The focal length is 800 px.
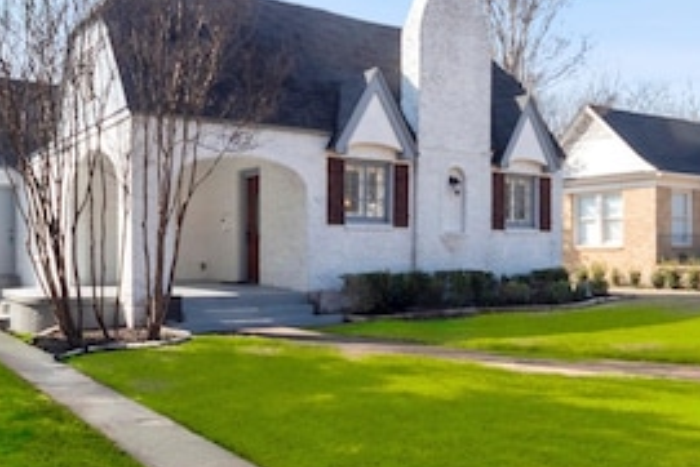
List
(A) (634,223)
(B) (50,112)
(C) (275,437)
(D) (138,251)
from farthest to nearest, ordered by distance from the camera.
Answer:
(A) (634,223) > (D) (138,251) > (B) (50,112) > (C) (275,437)

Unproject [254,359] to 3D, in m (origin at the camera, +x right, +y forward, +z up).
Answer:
(-1.34, 11.22, -1.80)

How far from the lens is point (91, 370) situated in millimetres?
10823

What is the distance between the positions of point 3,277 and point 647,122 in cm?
2349

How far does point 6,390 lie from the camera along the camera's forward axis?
9.13m

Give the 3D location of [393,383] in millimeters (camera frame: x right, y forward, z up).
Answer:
(516, 9203, -1753)

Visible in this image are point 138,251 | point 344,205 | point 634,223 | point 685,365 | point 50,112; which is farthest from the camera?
point 634,223

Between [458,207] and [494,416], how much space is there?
1361 cm

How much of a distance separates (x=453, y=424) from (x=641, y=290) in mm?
21945

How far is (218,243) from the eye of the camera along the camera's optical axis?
21.8 m

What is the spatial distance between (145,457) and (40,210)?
7.71 metres

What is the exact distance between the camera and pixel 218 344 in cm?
1311

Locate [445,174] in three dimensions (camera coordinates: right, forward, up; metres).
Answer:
(2.44, 20.29, 1.48)

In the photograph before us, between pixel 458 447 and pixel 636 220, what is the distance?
23958mm

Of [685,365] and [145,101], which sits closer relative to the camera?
[685,365]

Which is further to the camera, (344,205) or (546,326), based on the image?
(344,205)

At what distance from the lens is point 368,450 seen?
629 centimetres

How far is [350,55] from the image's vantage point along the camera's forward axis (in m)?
21.0

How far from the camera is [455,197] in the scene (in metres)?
20.7

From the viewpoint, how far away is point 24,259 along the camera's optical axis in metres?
23.0

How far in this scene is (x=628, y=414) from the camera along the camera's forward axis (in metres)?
7.37

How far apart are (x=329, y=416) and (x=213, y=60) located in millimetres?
8394

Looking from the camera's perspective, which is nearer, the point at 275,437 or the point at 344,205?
the point at 275,437
